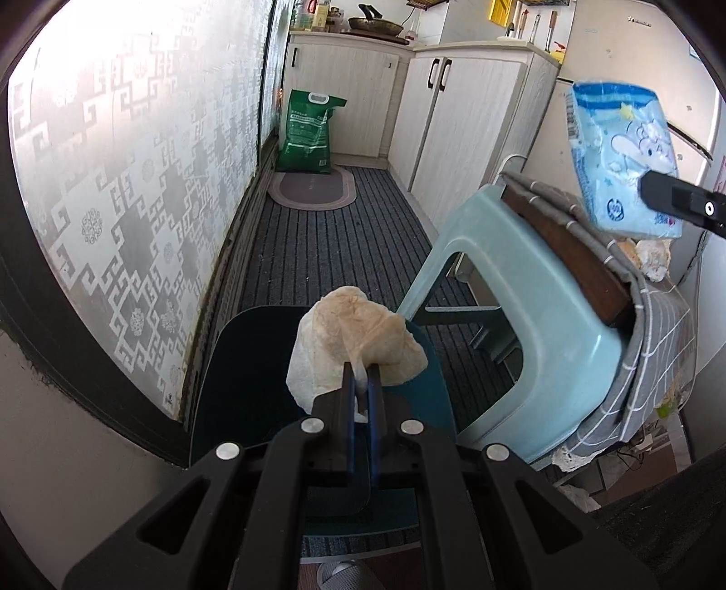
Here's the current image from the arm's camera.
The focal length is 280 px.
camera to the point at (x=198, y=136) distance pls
323 mm.

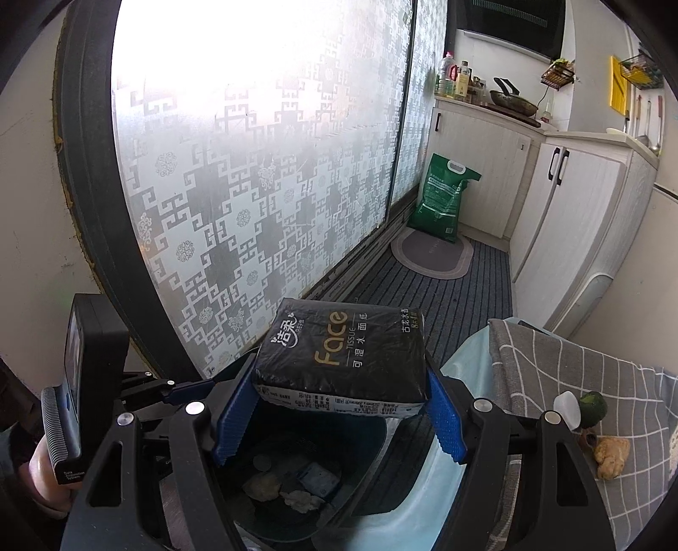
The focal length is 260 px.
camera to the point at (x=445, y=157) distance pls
1143 mm.

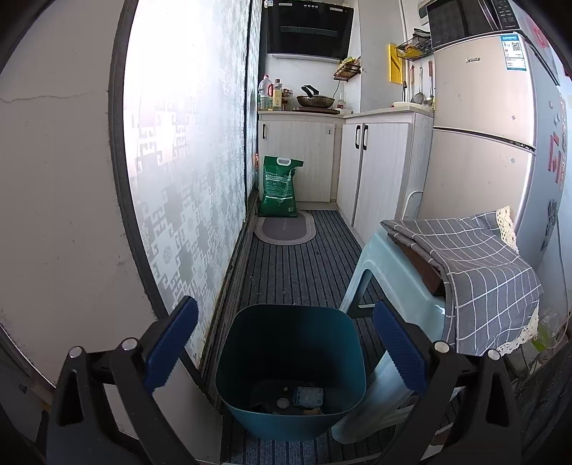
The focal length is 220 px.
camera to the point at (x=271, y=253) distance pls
1101 mm.

